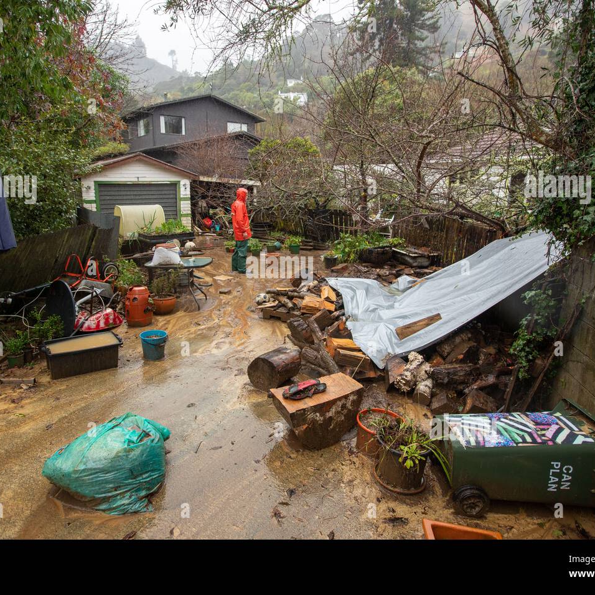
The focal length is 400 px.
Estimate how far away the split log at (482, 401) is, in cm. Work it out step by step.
Opposite edges: (464, 405), (497, 405)
True size ≈ 36.3 cm
Size in the image = 497 - 464 = 33 px
Depth = focal length · true size / size in the image = 400 · 36.3 / 33 = 440.0 cm
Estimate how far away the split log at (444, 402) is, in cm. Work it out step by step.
Opposite edges: (430, 403), (459, 403)
True size ≈ 33.1 cm
Size in the image = 459 - 430 = 29 px
Depth = focal length · true size / size in the image = 400 · 33.1 / 29 = 456.6 cm
